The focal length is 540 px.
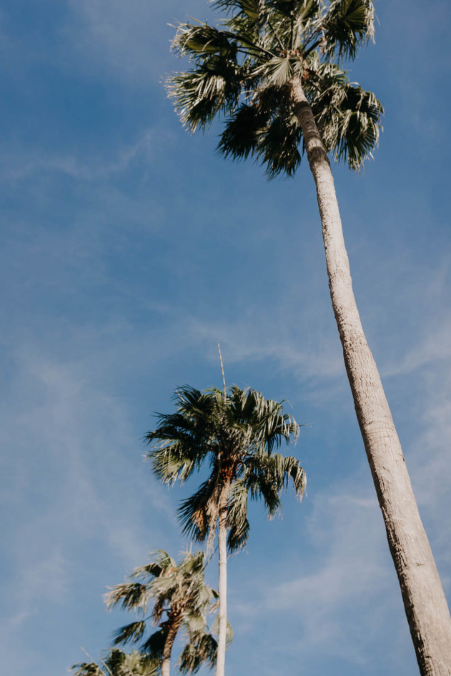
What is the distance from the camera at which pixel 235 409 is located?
12.4m

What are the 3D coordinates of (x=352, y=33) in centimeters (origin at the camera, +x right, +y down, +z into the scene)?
(228, -546, 980)

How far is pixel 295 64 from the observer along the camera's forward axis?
905 cm

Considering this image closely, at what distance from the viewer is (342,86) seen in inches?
376

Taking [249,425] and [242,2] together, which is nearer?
[242,2]

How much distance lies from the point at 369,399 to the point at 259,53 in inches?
291

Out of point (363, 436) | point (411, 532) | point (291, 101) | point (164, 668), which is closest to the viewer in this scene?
point (411, 532)

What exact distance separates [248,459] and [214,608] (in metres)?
3.16

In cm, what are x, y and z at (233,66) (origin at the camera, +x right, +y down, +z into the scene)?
(14, -490, 983)

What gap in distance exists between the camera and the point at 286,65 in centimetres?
868

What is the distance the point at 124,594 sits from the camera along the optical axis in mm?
13005

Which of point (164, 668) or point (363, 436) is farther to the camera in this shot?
point (164, 668)

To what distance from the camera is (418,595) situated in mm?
3630

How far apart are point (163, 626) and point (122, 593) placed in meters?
1.48

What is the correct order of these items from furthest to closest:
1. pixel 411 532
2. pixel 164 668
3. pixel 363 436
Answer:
pixel 164 668
pixel 363 436
pixel 411 532

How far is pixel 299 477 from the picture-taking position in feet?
40.1

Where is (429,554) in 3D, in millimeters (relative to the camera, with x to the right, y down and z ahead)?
(1482, 1581, 3895)

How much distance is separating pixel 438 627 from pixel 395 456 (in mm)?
1336

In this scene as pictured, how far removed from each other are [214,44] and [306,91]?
185 cm

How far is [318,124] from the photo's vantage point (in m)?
9.79

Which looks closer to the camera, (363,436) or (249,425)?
(363,436)

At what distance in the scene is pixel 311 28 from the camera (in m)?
9.51

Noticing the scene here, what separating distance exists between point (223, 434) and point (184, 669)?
5.23 metres
